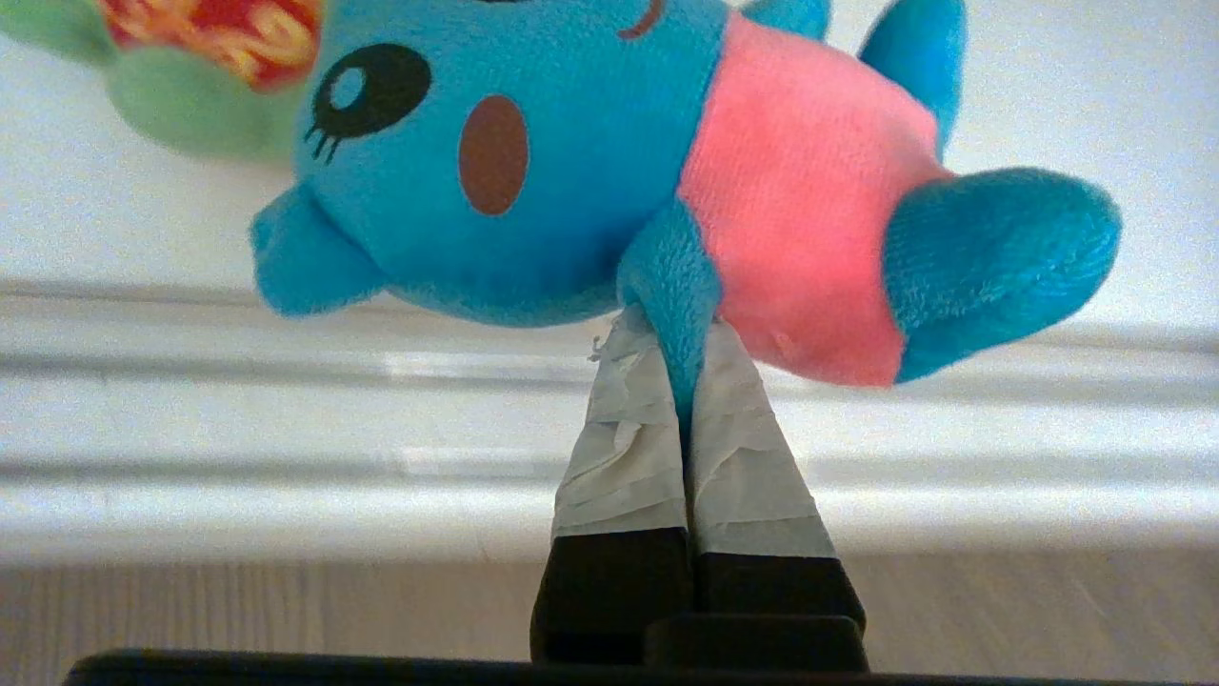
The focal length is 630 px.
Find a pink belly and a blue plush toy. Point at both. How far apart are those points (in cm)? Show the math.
Pink belly: at (814, 144), depth: about 11.5 cm
Blue plush toy: at (577, 158), depth: about 11.5 cm
Difference in the image plane: about 4.4 cm
Depth difference = 11.5 - 11.5 = 0.0 cm
Total distance = sqrt(difference in the image plane^2 + depth difference^2) = sqrt(4.4^2 + 0.0^2) = 4.4 cm
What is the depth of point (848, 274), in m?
0.11
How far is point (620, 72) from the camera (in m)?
0.12
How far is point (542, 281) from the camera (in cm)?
12.4
